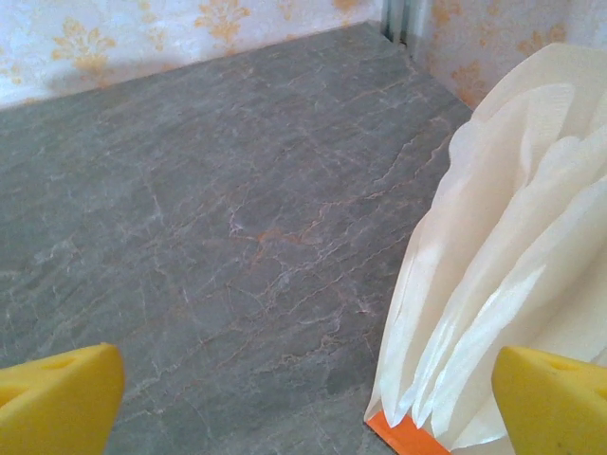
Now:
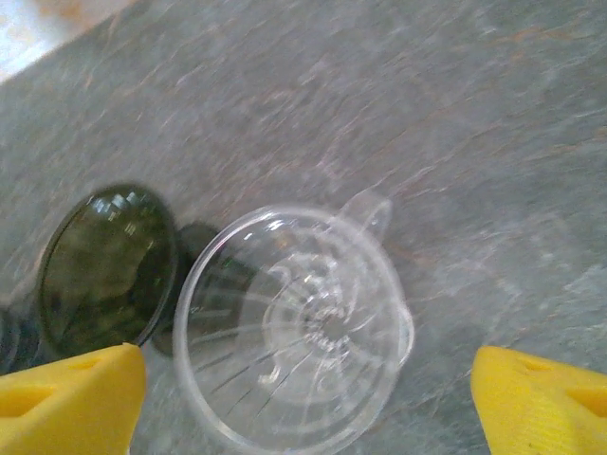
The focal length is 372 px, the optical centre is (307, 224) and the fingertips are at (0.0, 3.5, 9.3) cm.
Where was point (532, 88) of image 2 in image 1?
[269, 290]
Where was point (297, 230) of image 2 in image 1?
out of view
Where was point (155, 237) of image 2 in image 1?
out of view
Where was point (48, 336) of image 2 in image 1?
out of view
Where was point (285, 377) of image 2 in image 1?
out of view
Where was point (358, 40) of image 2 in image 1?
[114, 221]
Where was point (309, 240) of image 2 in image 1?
out of view
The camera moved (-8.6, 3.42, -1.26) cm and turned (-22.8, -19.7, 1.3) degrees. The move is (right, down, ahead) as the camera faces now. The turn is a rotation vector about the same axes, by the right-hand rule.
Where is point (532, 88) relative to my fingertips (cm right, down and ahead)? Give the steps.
Match in image 1: (269, 290)
Lens distortion: small
With the camera's turn undone = (269, 290) rotated by (22.8, 19.7, -1.3) degrees = (401, 137)
Parallax in x = 401 - 532 = -131 px
Pixels from centre = 401 - 307 = 94 px
Depth = (focal length * move right - pixels from centre * move ahead) / parallax = (372 * (-8.6) - 94 * (-1.26)) / (-131) = (-3199.2 - (-118.44)) / (-131) = -3080.76 / (-131) = 23.5 cm
Right of the camera: about 14.4 cm
Down from the camera: about -8.7 cm
Offset = (right, down, depth) - fingertips = (14.4, -8.7, 23.5) - (0.0, 3.5, 9.3) = (14.4, -12.2, 14.2) cm
Between the fingers? no
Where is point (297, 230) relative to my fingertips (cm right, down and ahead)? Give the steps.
Match in image 1: out of view, so can't triangulate
Depth by eye: about 17.7 cm
Right of the camera = (x - centre x) * depth / focal length = (297 - 307) * 17.7 / 372 = -0.5 cm
Down from the camera = (y - centre y) * depth / focal length = (230 - 224) * 17.7 / 372 = 0.3 cm
Offset = (right, down, depth) - fingertips = (-0.5, 0.3, 17.7) - (0.0, 3.5, 9.3) = (-0.5, -3.2, 8.4) cm
Between the fingers? no
